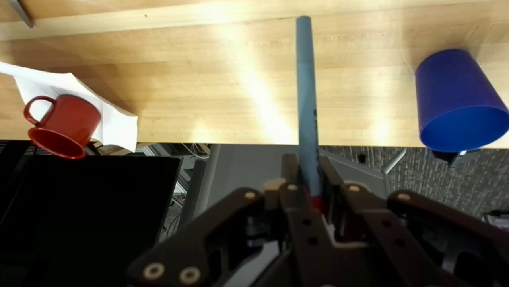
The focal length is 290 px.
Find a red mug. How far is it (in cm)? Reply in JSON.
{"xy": [75, 120], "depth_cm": 49.0}
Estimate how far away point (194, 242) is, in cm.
9.2
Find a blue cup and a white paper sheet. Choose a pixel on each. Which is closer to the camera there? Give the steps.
Blue cup: pixel (453, 87), depth ~ 29.8 cm
White paper sheet: pixel (119, 127), depth ~ 55.9 cm
Comparison: 29.8 < 55.9
Answer: blue cup
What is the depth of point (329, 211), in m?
0.14
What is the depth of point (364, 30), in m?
0.33
